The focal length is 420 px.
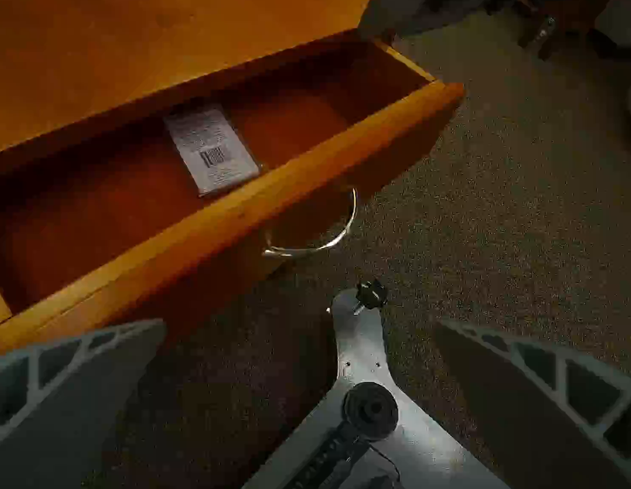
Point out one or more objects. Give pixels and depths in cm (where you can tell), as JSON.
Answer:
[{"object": "open drawer", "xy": [227, 203]}, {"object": "packet", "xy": [211, 155], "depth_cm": 36.4}]

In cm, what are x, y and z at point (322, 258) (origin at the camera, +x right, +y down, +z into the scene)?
(1.9, 3.7, 98.3)

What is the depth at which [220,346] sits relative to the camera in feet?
2.631

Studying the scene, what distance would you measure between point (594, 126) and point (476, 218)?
1.042 m

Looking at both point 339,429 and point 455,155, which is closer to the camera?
point 339,429

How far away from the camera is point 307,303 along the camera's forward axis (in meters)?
0.907

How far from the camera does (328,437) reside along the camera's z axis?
666 millimetres

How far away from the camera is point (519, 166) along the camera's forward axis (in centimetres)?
140.2

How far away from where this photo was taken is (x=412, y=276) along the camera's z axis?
1.025m

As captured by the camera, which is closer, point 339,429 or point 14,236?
point 14,236

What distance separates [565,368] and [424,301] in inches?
37.46

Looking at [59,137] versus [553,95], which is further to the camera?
[553,95]

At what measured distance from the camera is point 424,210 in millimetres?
1166

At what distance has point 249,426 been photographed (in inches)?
29.03

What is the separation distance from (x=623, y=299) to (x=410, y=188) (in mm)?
725

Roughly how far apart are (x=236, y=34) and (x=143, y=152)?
0.446ft

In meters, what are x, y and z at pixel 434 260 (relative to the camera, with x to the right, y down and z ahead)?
(0.309, 0.045, 1.072)

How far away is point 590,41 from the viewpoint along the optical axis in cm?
246.9
